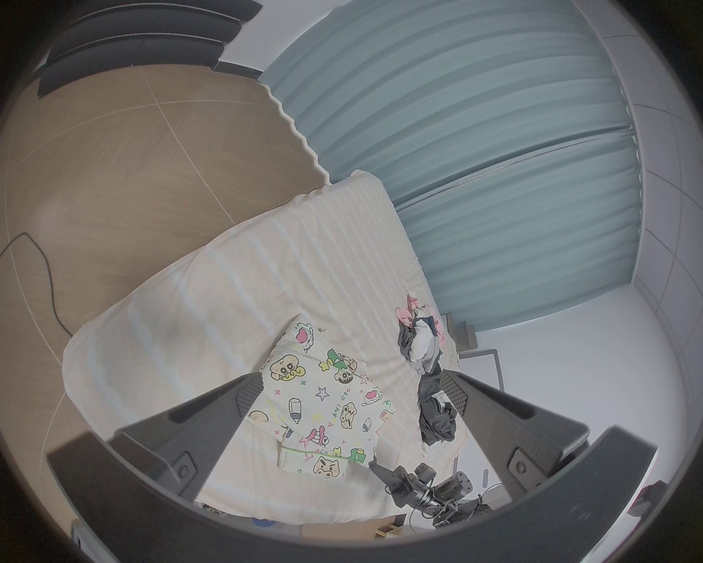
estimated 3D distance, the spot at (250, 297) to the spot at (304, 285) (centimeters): 12.6
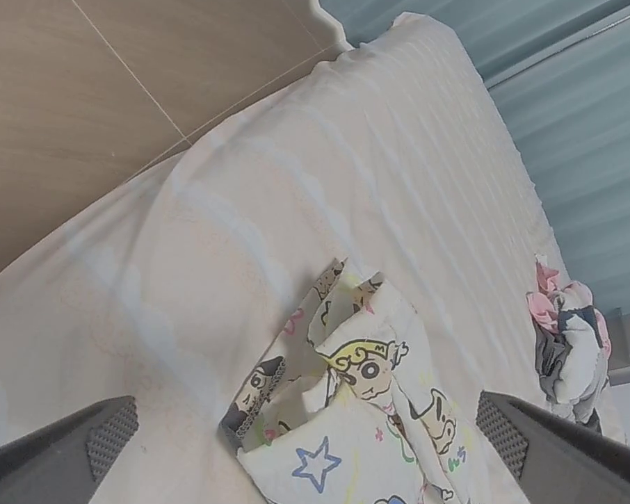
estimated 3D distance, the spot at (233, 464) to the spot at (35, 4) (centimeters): 85.2
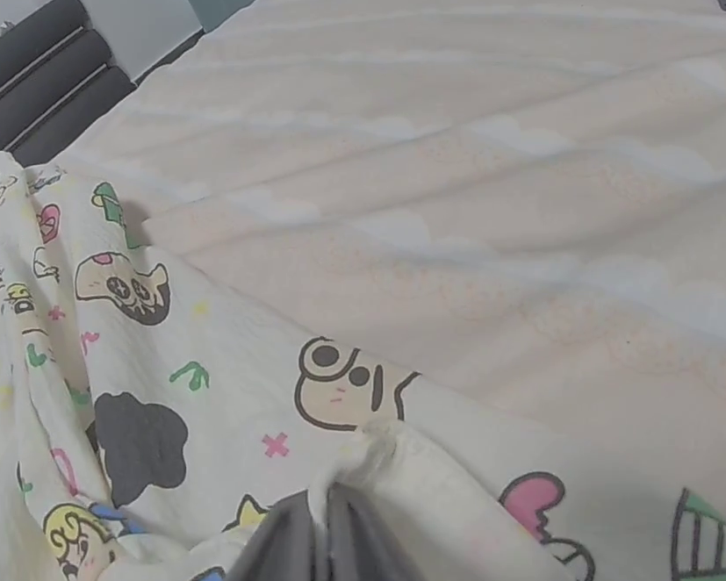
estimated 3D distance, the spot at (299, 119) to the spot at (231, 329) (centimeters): 16.1
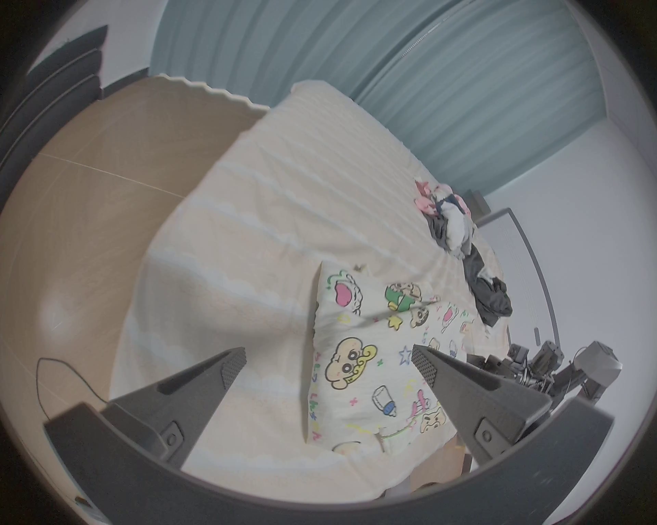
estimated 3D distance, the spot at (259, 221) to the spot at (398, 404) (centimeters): 26.0
